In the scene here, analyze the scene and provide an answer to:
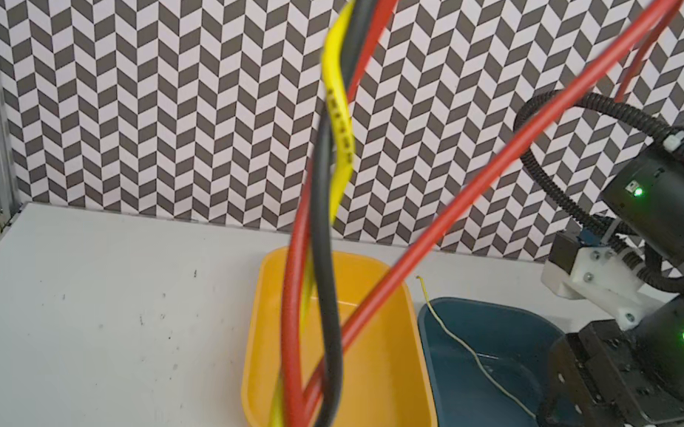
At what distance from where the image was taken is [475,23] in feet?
2.060

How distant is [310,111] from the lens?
2.166ft

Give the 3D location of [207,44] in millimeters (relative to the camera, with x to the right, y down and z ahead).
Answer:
(-168, -198, 598)

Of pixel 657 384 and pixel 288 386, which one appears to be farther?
pixel 657 384

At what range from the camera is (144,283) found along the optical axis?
0.594 m

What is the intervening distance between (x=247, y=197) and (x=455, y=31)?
34.6 centimetres

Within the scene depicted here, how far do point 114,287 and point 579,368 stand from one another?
0.482m

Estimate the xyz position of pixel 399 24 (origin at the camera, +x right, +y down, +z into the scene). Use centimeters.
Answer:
(6.9, -21.7, 61.7)

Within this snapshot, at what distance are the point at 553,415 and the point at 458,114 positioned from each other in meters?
0.384

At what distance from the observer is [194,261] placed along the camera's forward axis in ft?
2.137

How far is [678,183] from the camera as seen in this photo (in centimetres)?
32.5

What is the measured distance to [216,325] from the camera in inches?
22.19

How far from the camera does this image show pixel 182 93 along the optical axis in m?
0.626

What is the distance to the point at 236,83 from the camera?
62.7 cm

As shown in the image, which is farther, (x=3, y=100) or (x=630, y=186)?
(x=3, y=100)

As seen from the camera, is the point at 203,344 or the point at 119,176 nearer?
the point at 203,344

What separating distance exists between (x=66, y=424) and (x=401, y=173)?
50.4cm

